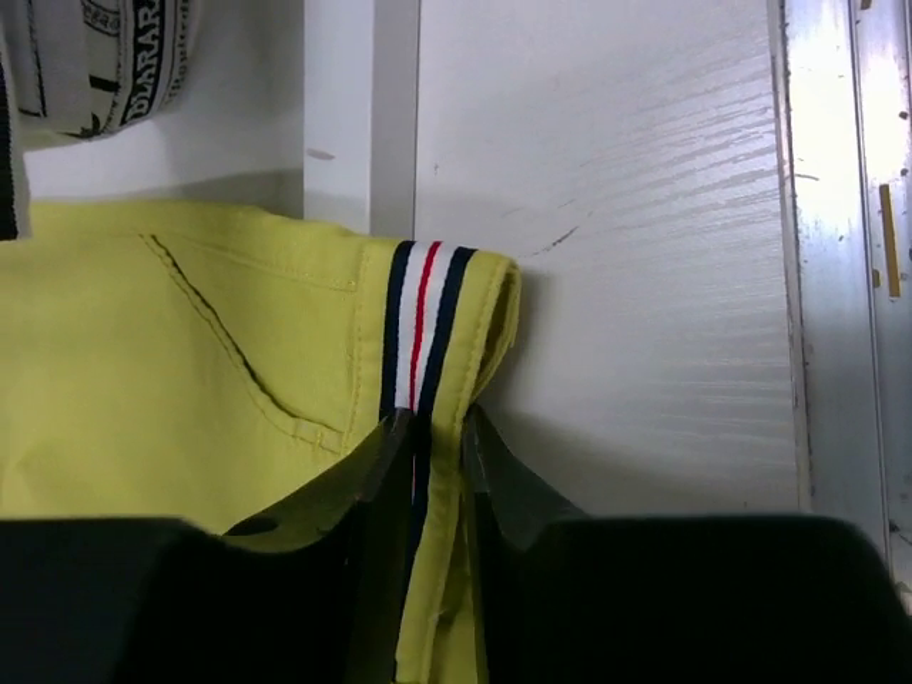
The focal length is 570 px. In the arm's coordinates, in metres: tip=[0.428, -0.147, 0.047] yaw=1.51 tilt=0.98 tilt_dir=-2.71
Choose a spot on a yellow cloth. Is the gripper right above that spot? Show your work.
Yellow cloth: at (194, 352)
Going straight down, the gripper lands at: (439, 418)
Gap right in the picture ≈ -0.132 m
Gap up in the picture ≈ 0.014 m
Picture right, in the arm's axes = (cos(yaw), sin(yaw)) = (cos(1.51), sin(1.51)) = (0.061, 0.998)
Picture up, in the arm's axes = (-sin(yaw), cos(yaw)) = (-0.998, 0.061)
Move = gap right × picture right + gap up × picture up = -0.132 × (0.061, 0.998) + 0.014 × (-0.998, 0.061) = (-0.022, -0.131) m
Target = tip + move = (0.428, -0.147) + (-0.022, -0.131) = (0.406, -0.278) m
Distance to move = √((-0.022)² + (-0.131)²) = 0.133 m
Lined up (within 0.02 m)? 0.133 ≥ 0.02, so no
